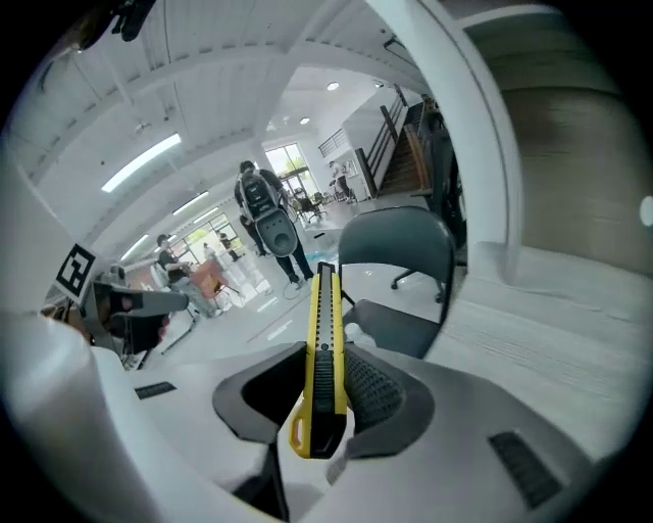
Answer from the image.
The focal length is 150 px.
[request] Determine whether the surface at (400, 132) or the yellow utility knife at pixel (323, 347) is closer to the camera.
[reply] The yellow utility knife at pixel (323, 347).
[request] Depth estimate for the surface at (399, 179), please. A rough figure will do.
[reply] Roughly 326 cm.
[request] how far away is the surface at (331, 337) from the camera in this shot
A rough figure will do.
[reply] Roughly 10 cm.
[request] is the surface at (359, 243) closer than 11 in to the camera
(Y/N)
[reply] N.
